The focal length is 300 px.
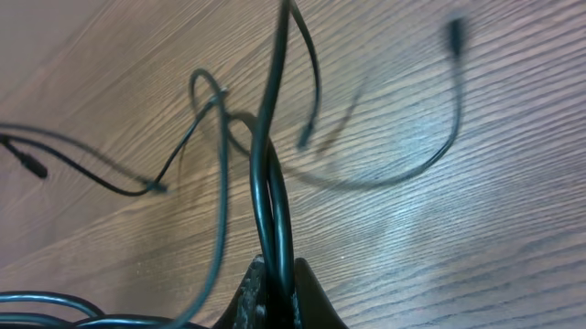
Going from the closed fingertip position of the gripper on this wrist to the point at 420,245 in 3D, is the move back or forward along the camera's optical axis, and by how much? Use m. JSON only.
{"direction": "forward", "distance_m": 0.153}

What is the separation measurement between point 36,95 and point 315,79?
2.016 ft

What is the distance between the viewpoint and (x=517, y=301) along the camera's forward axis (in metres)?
0.214

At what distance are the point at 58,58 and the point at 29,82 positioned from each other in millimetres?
109

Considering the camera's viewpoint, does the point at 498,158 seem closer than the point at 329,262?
Yes

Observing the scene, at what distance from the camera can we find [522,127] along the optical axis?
226 millimetres

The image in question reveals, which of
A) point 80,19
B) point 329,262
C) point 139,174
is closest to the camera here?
point 329,262

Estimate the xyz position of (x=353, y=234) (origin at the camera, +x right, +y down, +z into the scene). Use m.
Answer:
(0.058, 0.066, 0.274)

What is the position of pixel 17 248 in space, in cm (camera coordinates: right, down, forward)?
(-50.9, 16.0, 55.1)

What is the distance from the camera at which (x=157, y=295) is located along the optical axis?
0.376 meters

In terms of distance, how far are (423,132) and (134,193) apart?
1.251 feet

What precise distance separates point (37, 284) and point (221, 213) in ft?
1.368

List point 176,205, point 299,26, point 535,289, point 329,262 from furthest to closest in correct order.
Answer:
point 176,205, point 299,26, point 329,262, point 535,289

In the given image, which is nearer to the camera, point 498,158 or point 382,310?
point 498,158

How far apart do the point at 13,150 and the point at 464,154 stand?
0.806 m

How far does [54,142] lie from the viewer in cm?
54.1

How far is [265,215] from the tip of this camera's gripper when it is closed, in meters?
0.027

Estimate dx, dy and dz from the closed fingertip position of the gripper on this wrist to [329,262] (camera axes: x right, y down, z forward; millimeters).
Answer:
(37, 60, 186)

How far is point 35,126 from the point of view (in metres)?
0.582

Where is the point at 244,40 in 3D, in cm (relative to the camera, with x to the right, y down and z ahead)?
(-5.7, -15.0, 36.3)

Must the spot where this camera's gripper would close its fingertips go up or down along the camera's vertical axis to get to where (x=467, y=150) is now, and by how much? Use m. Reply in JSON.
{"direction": "up", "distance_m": 0.045}

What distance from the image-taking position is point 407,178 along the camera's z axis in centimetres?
25.9

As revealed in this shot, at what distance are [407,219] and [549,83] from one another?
0.148m

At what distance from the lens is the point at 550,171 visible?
215 mm

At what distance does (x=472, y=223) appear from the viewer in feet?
0.764

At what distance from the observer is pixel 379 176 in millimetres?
270

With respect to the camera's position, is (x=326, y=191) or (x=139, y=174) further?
(x=139, y=174)
